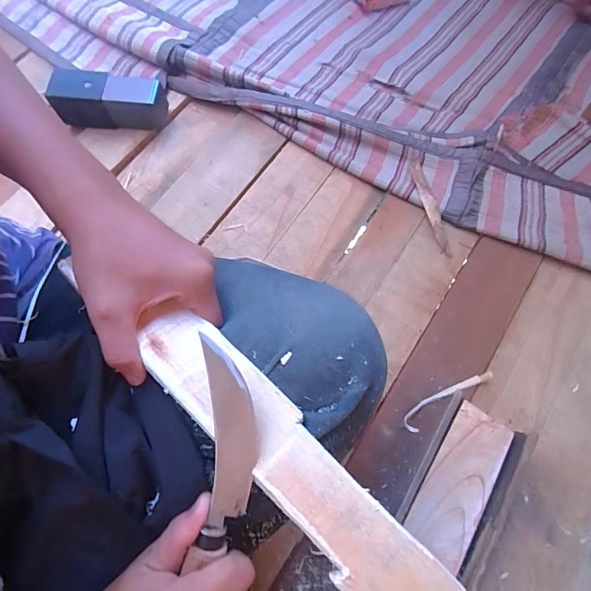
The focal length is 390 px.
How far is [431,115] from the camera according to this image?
635 millimetres

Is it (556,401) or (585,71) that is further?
(585,71)

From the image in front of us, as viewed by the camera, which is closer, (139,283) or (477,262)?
(139,283)

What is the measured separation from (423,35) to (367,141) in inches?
11.72

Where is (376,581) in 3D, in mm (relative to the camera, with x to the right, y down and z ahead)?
(45, 158, 215)

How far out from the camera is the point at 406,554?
22.6cm

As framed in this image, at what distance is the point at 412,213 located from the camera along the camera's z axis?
1.869 feet

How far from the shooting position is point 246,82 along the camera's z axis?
0.612m

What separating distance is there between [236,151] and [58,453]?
49.7cm

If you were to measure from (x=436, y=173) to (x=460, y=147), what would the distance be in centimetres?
5.5

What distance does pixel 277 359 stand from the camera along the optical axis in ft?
0.857

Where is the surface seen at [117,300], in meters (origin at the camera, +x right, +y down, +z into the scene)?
(-0.109, 0.003, 0.238)

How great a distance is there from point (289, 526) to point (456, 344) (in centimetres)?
29.9

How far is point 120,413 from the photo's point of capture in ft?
0.841

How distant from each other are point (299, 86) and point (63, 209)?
0.532m

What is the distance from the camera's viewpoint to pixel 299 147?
61.0 centimetres

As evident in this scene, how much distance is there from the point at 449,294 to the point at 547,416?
0.187 m

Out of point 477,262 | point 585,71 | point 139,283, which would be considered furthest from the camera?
point 585,71

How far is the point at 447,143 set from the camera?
0.594 m

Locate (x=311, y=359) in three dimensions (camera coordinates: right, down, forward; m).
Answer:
(0.011, 0.042, 0.256)

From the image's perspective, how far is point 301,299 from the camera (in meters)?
0.280

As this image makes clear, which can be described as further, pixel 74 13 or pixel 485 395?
pixel 74 13

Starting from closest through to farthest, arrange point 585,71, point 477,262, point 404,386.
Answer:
point 404,386 < point 477,262 < point 585,71
